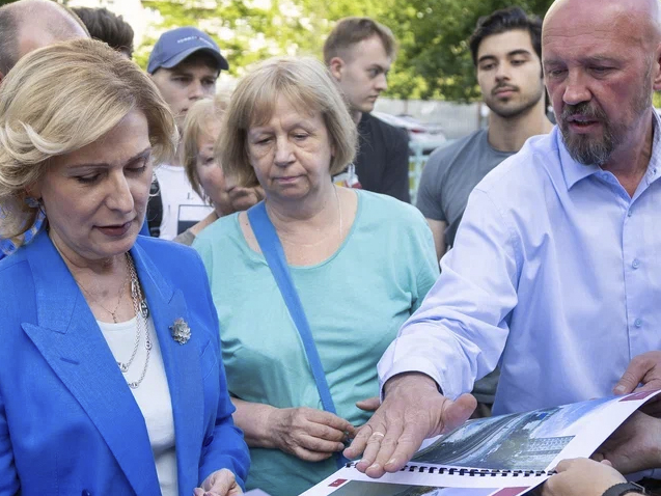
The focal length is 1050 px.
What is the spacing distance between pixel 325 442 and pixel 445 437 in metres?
0.59

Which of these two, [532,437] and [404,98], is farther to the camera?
[404,98]

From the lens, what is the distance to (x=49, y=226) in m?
2.28

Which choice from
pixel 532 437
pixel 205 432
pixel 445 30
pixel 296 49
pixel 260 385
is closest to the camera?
pixel 532 437

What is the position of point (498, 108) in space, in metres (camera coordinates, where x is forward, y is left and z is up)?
(5.12, -0.81, 0.67)

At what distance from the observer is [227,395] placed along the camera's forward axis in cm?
251

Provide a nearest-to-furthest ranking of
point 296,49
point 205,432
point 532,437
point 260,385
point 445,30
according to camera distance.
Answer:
point 532,437 → point 205,432 → point 260,385 → point 445,30 → point 296,49

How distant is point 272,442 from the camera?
2.85m

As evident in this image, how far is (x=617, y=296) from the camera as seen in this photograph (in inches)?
104

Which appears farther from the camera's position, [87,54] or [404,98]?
[404,98]

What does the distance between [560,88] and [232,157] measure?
1184 mm

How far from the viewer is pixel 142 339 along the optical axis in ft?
7.54

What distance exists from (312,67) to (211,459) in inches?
58.0

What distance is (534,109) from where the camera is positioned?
16.8 feet

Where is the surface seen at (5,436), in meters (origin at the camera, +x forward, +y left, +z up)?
(2.04, 0.64, -0.37)

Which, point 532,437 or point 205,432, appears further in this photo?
point 205,432

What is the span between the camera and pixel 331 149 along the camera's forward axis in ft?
11.1

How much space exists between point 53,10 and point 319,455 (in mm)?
1707

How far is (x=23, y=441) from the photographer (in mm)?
2018

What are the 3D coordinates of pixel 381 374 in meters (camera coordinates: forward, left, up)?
(2.37, -0.11, -0.28)

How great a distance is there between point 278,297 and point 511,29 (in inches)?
115

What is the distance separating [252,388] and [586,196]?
3.48ft

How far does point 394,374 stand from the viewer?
231 cm
